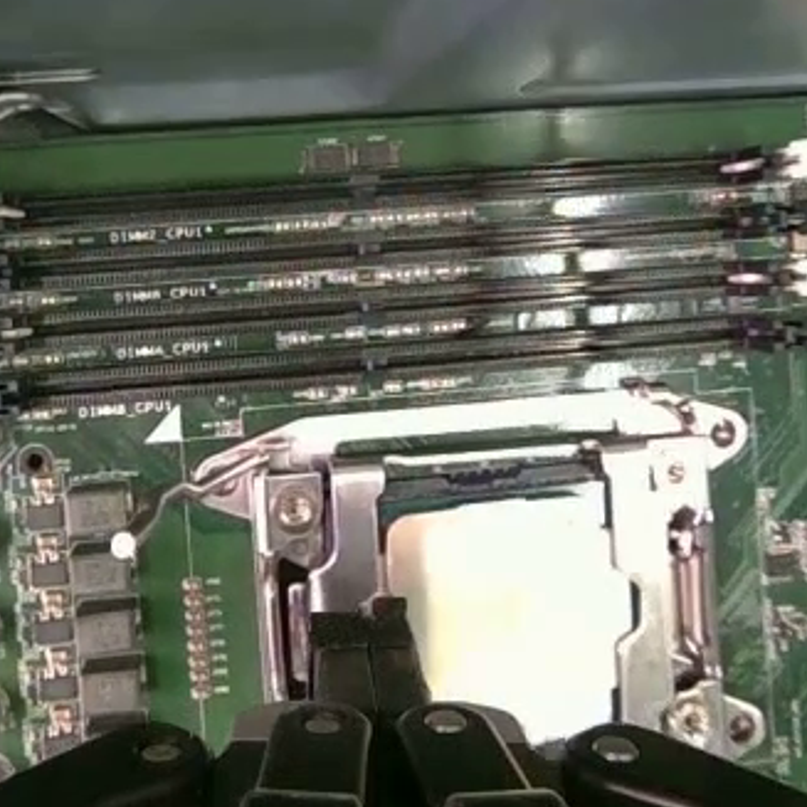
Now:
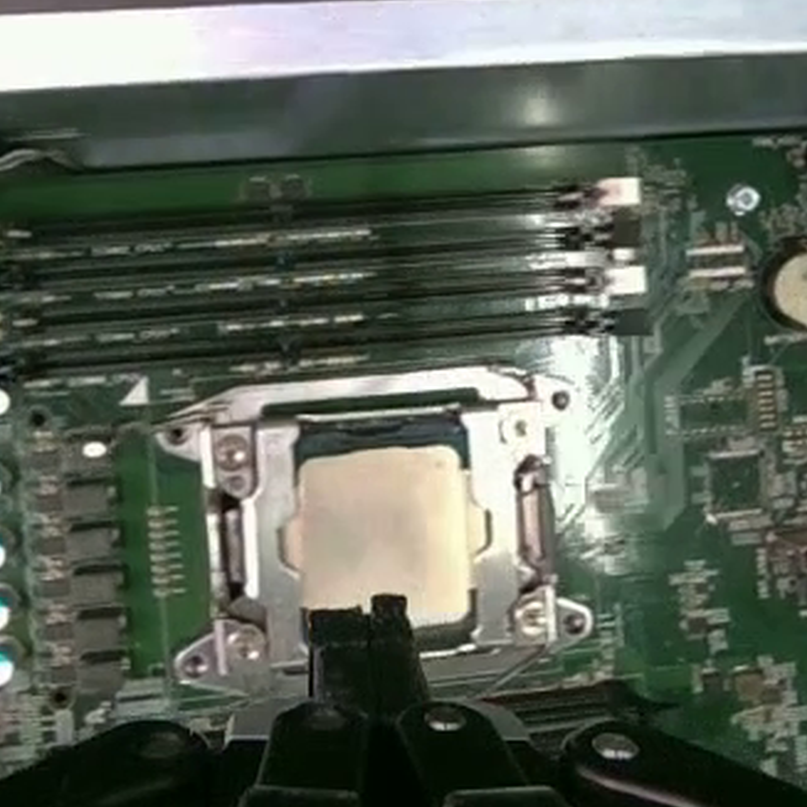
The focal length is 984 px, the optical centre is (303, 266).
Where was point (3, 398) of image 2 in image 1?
out of view
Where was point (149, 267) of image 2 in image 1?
[184, 259]
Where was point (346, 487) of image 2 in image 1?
[448, 553]
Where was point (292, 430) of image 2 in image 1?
[375, 477]
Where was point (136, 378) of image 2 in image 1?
[167, 408]
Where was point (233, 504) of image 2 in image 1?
[296, 576]
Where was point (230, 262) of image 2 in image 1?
[292, 252]
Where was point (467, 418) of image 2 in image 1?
[606, 459]
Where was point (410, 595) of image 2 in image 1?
[533, 698]
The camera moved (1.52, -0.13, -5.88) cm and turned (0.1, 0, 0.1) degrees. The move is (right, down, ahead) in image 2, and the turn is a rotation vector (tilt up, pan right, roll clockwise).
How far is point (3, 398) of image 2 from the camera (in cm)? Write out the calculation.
Same point in image 1: out of view, so can't triangulate
Estimated depth ~ 22.2 cm
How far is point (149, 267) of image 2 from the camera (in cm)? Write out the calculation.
Same point in image 1: (184, 259)
Lens distortion: small
Without the rotation = (184, 259) rotated by (-0.1, 0, -0.1) degrees = (184, 261)
Shift in x = 184 - 149 = 35 px
Pixels from centre = 184 - 303 = -119 px
Depth = (focal length * move right - pixels from centre * move ahead) / shift = (984 * 1.52 - (-119) * (-5.88)) / 35 = (1495.68 - 699.72) / 35 = 795.96 / 35 = 22.7 cm
